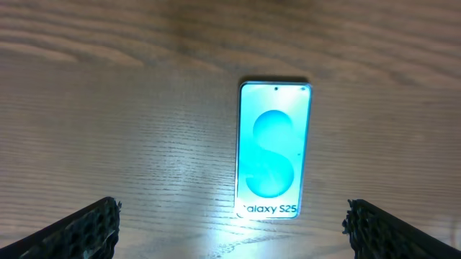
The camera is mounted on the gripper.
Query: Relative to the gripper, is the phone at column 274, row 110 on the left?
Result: No.
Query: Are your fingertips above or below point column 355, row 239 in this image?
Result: Above.
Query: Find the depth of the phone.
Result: 22.4 cm.
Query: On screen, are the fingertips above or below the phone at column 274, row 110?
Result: Below.
